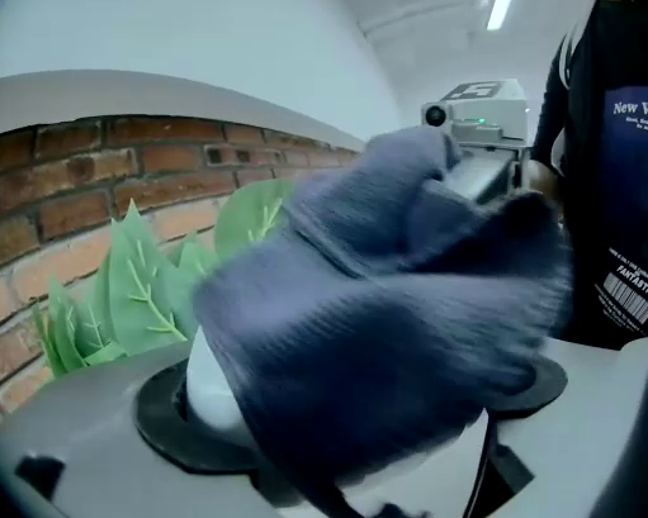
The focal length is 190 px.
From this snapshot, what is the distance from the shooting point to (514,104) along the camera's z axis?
0.077 metres

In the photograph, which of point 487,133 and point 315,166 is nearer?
point 487,133

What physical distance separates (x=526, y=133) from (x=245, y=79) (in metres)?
0.422

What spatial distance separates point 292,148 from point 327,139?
0.170 metres

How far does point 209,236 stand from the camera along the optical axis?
0.366m

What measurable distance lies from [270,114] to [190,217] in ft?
0.907

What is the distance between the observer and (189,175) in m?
0.329

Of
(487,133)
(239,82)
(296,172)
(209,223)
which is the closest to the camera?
(487,133)

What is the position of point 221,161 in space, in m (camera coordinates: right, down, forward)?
(-0.235, -0.209, 0.384)

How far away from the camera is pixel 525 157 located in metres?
0.090

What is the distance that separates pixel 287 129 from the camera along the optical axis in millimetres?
484

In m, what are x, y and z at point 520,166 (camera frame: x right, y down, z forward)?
(0.158, -0.074, 0.095)

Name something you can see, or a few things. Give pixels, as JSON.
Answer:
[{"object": "pot", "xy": [208, 386]}]

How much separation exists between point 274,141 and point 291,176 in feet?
0.388

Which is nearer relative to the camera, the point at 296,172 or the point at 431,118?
the point at 431,118

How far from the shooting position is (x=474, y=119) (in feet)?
0.336

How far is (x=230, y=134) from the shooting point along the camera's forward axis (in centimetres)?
39.6

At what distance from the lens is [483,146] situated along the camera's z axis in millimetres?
102
